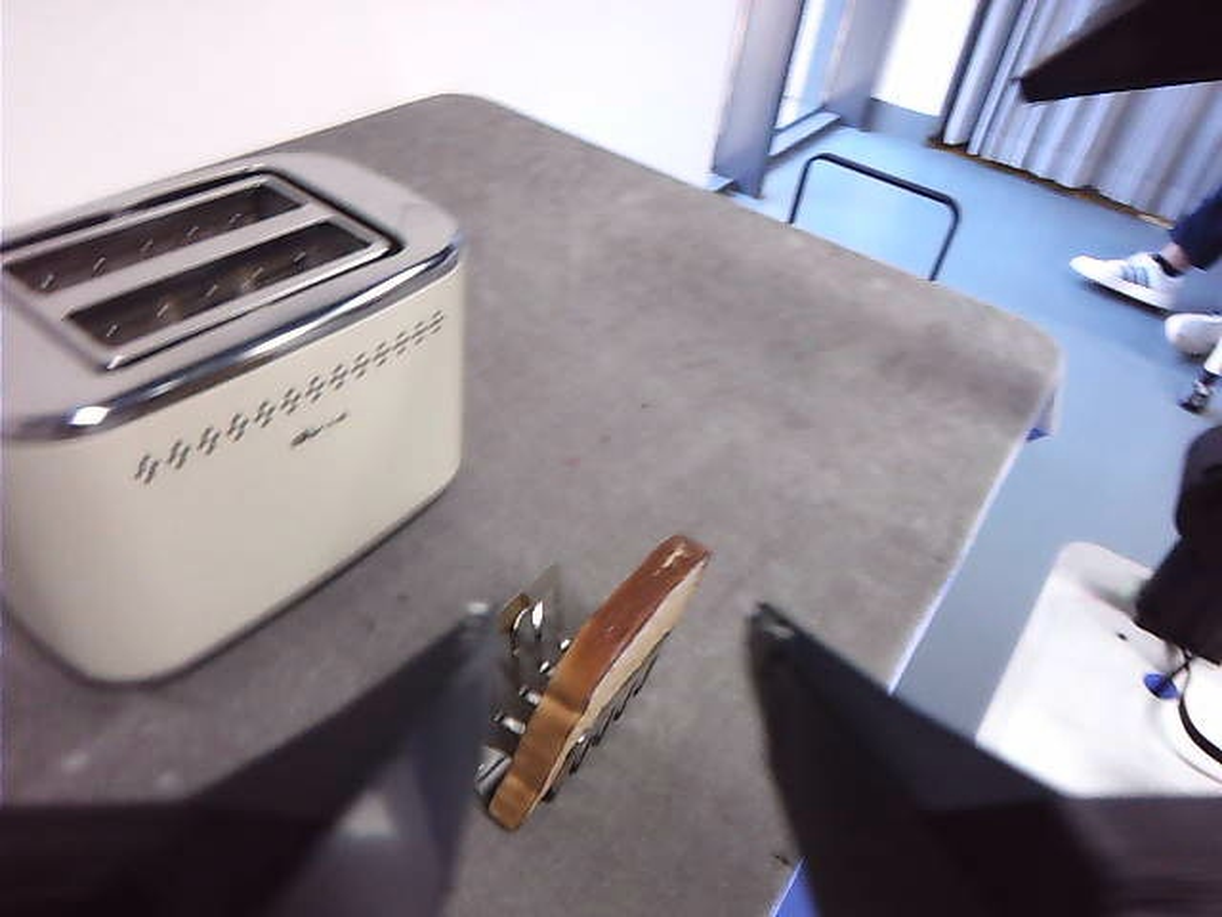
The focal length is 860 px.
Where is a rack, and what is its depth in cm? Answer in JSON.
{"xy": [518, 650], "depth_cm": 48.1}
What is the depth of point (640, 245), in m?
0.857
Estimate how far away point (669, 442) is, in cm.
63.7
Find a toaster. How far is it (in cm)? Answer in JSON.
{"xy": [231, 419], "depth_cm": 37.1}
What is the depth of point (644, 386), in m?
0.684
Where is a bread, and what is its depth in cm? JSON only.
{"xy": [606, 661], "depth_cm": 31.9}
